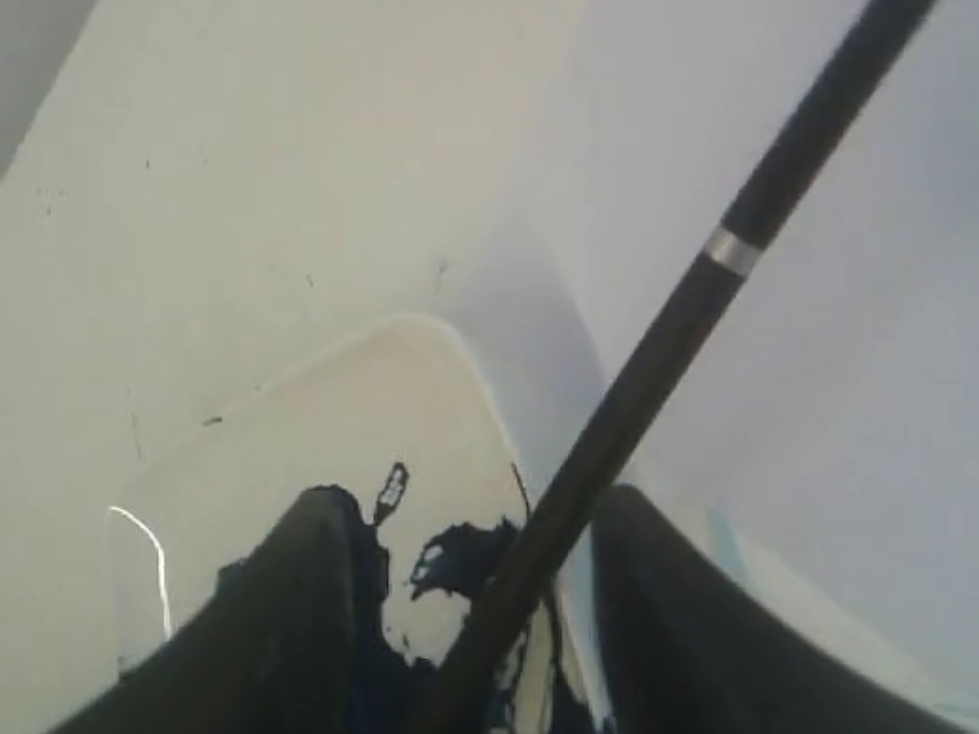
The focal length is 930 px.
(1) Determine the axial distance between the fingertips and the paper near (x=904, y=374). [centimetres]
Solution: 6.2
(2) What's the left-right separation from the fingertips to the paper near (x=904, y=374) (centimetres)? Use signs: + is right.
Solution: 8.6
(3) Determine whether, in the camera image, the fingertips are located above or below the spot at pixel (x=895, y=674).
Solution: above
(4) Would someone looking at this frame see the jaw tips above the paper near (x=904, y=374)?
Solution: no
